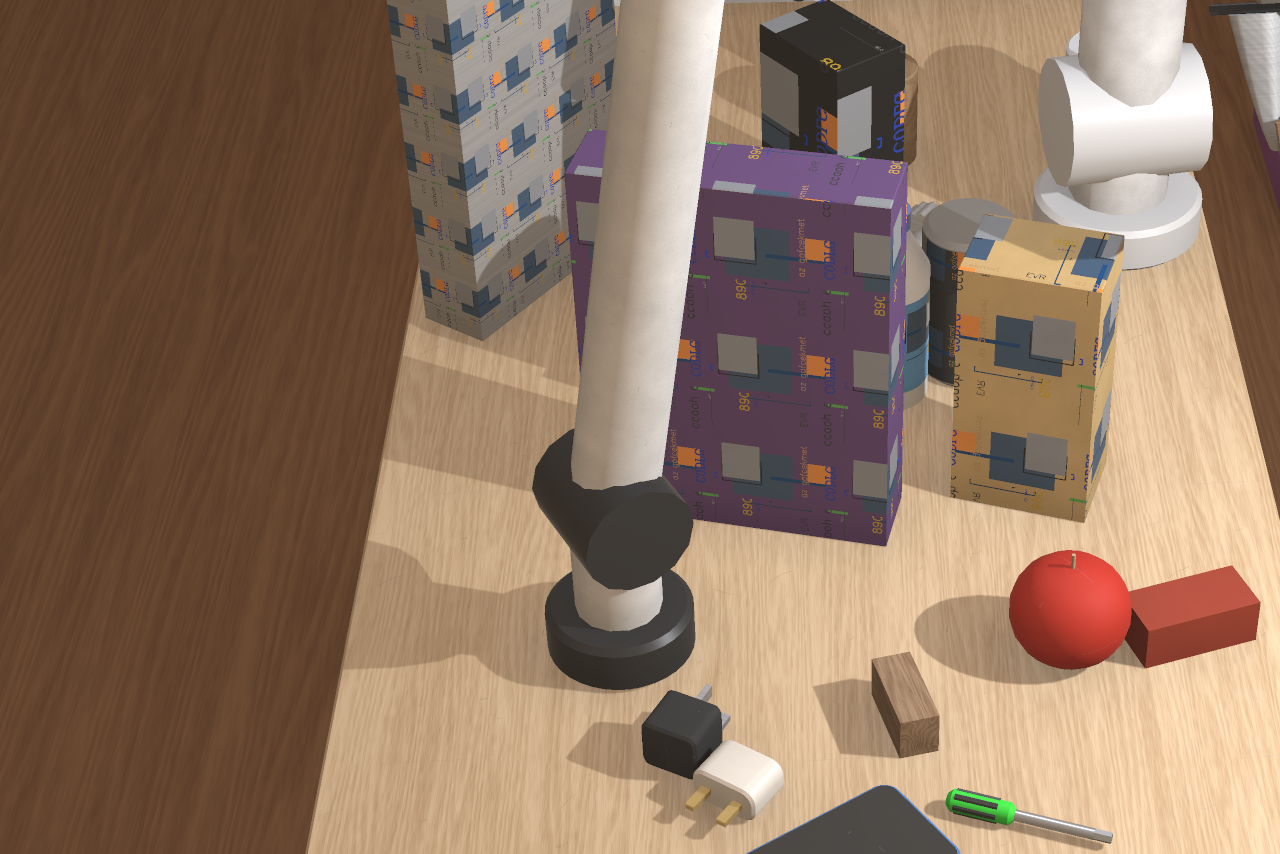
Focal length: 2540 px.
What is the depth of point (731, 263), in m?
1.563
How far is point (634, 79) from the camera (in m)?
1.359
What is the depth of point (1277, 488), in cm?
289.3
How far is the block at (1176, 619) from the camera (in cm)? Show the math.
True size ≈ 8.3 cm
Edges: (1127, 632), (1258, 599)
Apparent size = √((1258 − 1127)² + (632 − 599)²) = 135 px
Depth = focal length × true size ÷ apparent size = 2540 × 8.3 ÷ 135 = 156.2 cm
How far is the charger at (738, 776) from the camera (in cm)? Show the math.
True size ≈ 4.9 cm
Edges: (717, 822), (752, 750)
Apparent size = √((752 − 717)² + (822 − 750)²) = 80 px
Depth = focal length × true size ÷ apparent size = 2540 × 4.9 ÷ 80 = 155.6 cm
